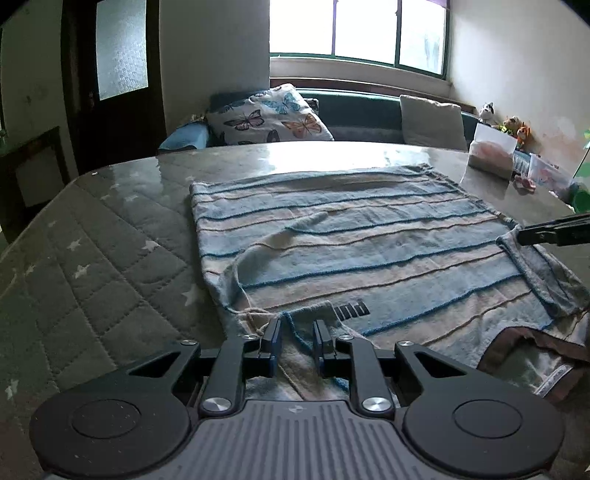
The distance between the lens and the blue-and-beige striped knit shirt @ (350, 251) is 252 mm.
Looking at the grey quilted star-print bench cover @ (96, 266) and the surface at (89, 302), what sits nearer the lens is the surface at (89, 302).
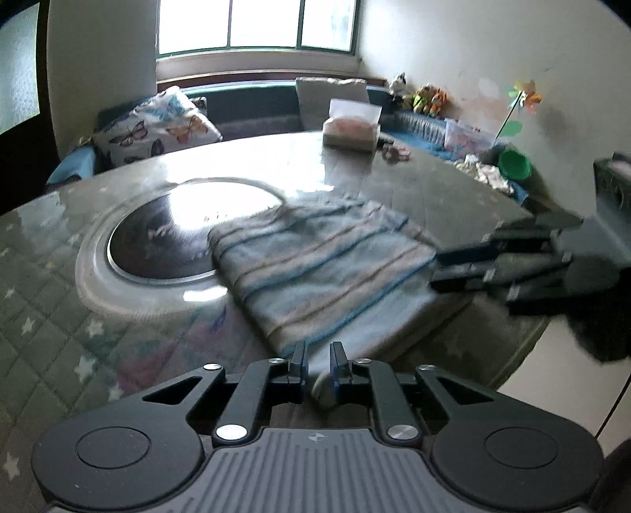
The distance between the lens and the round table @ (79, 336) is 204 mm.
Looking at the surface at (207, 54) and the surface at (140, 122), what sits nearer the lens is the surface at (140, 122).
